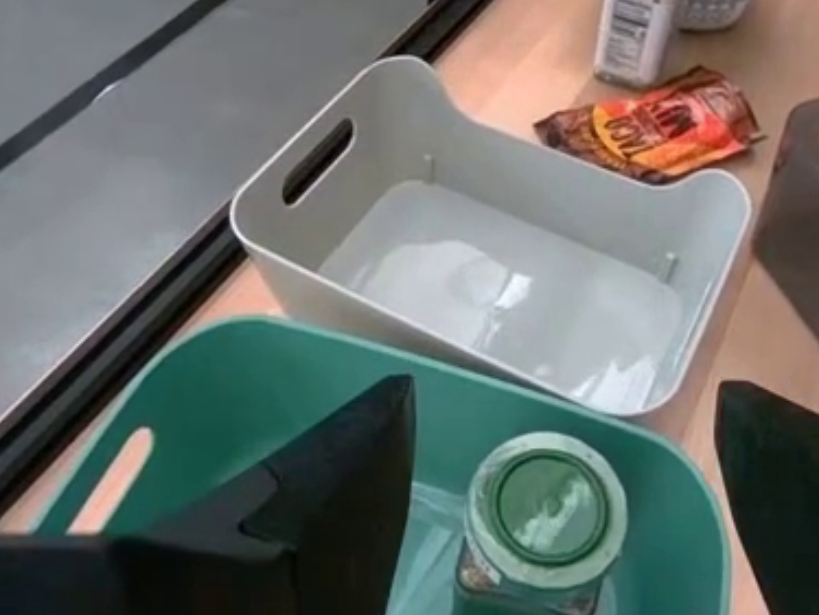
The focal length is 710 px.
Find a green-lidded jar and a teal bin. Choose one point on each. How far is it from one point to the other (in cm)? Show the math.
Green-lidded jar: pixel (548, 502), depth ~ 19.6 cm
Teal bin: pixel (255, 377), depth ~ 27.9 cm
Offset in the image plane ~ 11.1 cm
Depth offset = 27.9 - 19.6 = 8.3 cm
Straight-line distance = sqrt(offset in the image plane**2 + depth offset**2) = sqrt(11.1**2 + 8.3**2) = 13.9 cm
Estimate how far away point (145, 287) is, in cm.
34.9
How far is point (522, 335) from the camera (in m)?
0.36
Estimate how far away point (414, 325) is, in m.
0.26
